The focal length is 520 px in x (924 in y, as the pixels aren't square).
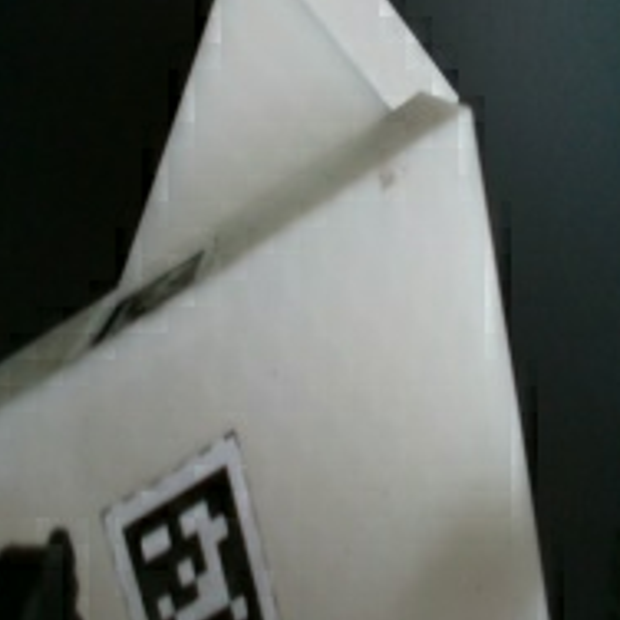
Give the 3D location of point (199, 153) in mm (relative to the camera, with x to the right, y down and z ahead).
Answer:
(-24, -19, 112)

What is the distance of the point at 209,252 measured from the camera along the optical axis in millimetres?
102

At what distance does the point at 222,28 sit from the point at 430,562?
0.239ft

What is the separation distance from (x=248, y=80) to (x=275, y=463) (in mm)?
47

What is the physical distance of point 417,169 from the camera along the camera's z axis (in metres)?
0.086

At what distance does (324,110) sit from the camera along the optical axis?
0.367 feet

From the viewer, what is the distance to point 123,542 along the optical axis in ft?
0.304

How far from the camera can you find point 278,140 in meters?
0.112

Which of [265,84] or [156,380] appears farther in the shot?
[265,84]

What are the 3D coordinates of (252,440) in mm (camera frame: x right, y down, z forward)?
(-10, 13, 91)

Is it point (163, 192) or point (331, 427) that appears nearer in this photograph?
point (331, 427)

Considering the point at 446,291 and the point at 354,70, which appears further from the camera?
the point at 354,70

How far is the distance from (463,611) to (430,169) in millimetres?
48

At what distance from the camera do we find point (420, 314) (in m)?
0.090

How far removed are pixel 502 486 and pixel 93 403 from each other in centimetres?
7.3

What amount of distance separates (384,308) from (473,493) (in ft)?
0.087

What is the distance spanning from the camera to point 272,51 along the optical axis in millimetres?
109

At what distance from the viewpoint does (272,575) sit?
0.313 feet

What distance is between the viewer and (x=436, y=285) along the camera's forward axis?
9.0 centimetres

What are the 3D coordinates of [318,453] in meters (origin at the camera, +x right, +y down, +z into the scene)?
(0.001, 0.014, 0.092)

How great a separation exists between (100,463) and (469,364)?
65 mm
